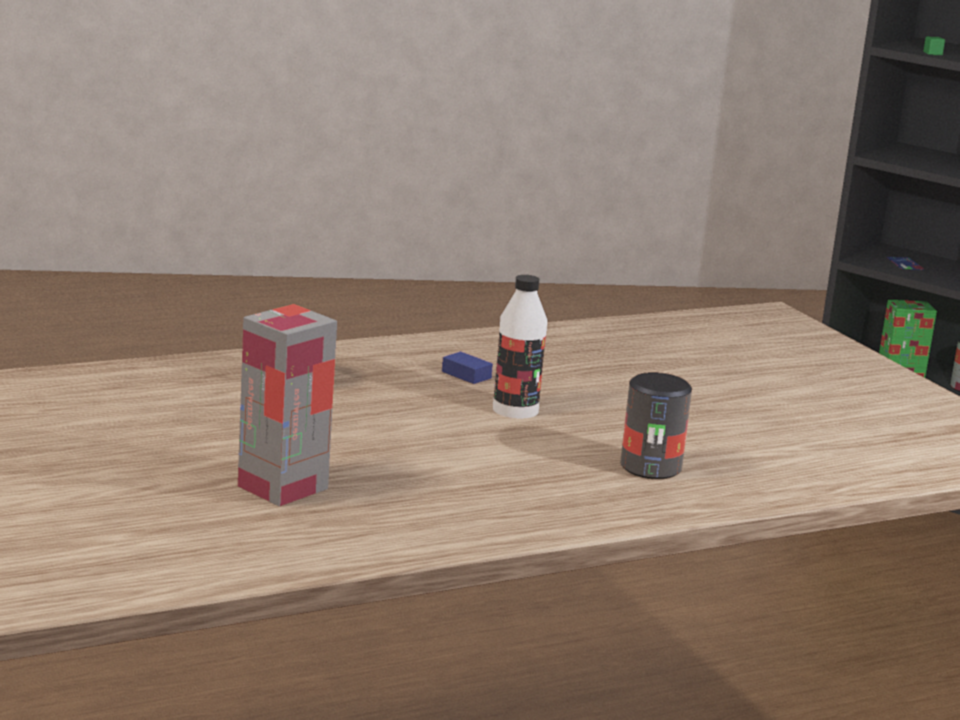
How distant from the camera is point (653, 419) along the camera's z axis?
2.066 m

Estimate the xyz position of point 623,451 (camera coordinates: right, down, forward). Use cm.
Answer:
(16.9, 10.8, 210.8)

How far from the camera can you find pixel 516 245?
518.5cm

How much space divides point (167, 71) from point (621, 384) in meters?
2.788

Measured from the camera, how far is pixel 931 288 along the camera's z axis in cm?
380.2

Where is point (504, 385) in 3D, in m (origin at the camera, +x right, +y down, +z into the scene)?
(0.031, 0.032, 2.234)

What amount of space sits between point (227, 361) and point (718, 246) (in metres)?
3.135

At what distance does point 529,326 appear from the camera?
2.202 metres

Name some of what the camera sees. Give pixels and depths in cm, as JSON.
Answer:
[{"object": "box", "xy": [286, 403], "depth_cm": 190.4}, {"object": "block", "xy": [467, 367], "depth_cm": 234.3}]

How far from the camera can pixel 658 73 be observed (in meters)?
5.074

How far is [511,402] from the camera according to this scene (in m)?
2.237

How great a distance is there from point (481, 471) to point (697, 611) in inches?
54.85

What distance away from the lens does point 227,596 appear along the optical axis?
5.715 feet

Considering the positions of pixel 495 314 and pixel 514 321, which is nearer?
pixel 514 321

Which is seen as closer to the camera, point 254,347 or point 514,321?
point 254,347

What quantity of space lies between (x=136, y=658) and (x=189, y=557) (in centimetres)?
129.7

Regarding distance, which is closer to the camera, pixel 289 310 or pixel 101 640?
pixel 101 640

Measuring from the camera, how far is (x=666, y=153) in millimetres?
5162
